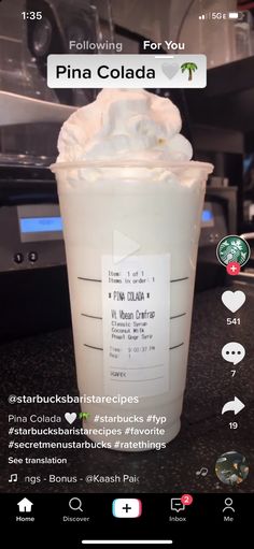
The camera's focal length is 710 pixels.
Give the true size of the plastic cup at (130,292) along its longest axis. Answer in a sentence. I'd put the plastic cup at (130,292) at 18.1 cm.
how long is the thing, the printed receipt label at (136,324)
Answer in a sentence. I'd put the printed receipt label at (136,324) at 8.8 cm.
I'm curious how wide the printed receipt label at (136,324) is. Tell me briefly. Looks like 4.2 cm.
